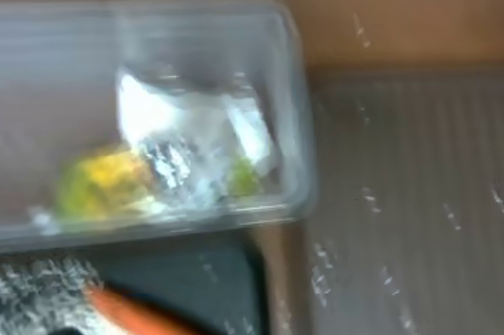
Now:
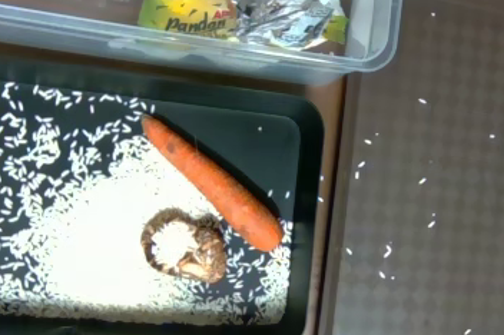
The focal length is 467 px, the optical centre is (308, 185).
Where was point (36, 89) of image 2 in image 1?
out of view
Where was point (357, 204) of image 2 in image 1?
[324, 320]
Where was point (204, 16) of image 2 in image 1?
[122, 175]
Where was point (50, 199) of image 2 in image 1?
out of view
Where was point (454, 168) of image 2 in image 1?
[419, 257]
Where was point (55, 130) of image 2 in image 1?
out of view
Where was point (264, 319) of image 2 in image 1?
out of view
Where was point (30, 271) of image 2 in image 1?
out of view
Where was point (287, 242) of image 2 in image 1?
out of view
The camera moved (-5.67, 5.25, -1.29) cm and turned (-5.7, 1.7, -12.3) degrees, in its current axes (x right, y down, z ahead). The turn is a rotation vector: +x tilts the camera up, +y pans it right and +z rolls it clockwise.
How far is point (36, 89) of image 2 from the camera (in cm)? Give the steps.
Match in image 1: out of view, so can't triangulate
Depth ≈ 33.6 cm
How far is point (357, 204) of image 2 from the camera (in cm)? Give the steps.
Match in image 1: (324, 320)
Lens distortion: small
Corrected for the turn = (324, 320) rotated by (5.7, -1.7, 12.3) degrees = (286, 270)
Shift in x = 286 − 357 = -71 px
Pixels from centre = 286 − 308 = -22 px
Depth = (focal length × move right − pixels from centre × move ahead) / shift = (467 × (-5.67) − (-22) × (-1.29)) / (-71) = (-2647.89 − 28.38) / (-71) = -2676.27 / (-71) = 37.7 cm
